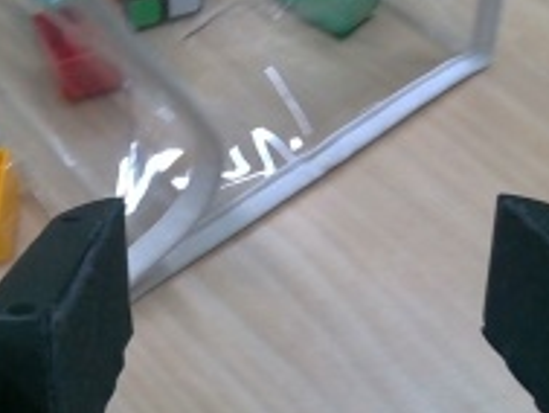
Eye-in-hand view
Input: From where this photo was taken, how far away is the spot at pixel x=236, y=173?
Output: 23.6 centimeters
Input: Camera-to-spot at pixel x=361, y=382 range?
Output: 19.6 centimeters
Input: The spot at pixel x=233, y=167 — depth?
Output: 23.8 centimeters
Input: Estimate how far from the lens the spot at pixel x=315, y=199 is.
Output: 23.4 centimeters
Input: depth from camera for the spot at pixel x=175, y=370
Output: 19.1 centimeters
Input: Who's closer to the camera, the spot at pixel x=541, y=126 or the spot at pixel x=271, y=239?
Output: the spot at pixel x=271, y=239
